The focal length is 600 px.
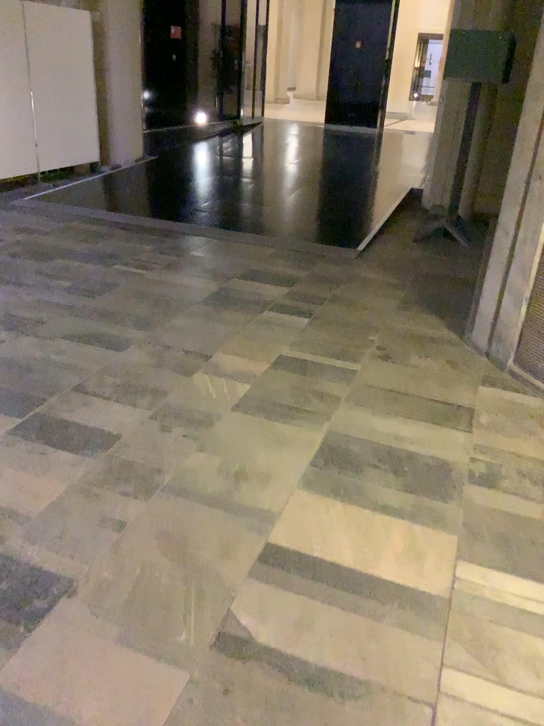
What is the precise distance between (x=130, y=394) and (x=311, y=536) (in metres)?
1.21

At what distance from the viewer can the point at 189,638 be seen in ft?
5.41

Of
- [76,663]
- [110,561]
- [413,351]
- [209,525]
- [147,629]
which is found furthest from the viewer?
[413,351]

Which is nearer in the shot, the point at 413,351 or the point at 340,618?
the point at 340,618

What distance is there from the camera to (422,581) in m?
1.89

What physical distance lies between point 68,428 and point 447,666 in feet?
5.61

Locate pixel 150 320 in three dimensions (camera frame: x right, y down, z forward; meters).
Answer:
(-0.73, -0.21, 3.65)

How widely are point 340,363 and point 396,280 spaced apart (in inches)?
60.7

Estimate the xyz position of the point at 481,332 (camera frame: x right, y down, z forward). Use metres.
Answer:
(1.19, -0.13, 3.41)

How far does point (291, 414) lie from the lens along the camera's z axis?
109 inches

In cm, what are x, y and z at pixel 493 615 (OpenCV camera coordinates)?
(66, 77, 178)

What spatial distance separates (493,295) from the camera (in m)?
3.33

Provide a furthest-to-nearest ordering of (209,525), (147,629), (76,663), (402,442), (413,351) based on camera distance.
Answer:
(413,351)
(402,442)
(209,525)
(147,629)
(76,663)

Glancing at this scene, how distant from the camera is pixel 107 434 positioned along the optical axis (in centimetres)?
253

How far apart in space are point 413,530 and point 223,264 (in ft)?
10.4

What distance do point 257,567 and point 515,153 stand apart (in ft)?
7.71

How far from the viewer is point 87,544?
194 cm

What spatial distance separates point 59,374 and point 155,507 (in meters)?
1.13

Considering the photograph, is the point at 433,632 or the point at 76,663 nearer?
the point at 76,663

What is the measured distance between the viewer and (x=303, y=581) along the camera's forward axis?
1860 mm

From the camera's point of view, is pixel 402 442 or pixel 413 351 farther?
pixel 413 351

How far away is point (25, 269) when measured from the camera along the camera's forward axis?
14.5 feet

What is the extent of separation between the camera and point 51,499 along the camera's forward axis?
7.01 ft
